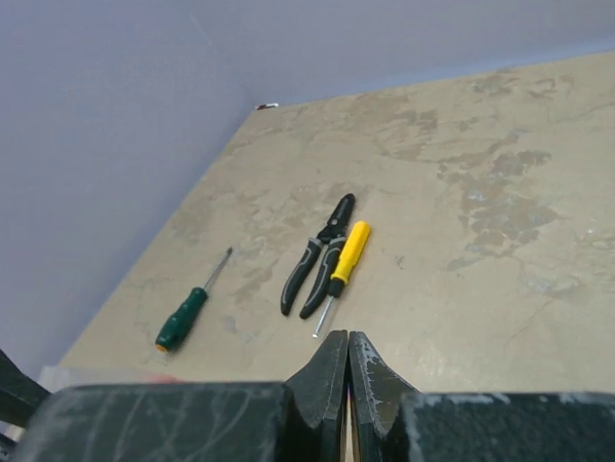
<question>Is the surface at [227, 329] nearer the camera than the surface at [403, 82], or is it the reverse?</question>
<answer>The surface at [227, 329]</answer>
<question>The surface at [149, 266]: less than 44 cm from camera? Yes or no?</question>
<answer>No</answer>
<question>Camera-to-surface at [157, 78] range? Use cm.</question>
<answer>80 cm</answer>
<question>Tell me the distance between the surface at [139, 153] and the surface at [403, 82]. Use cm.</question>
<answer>46 cm</answer>
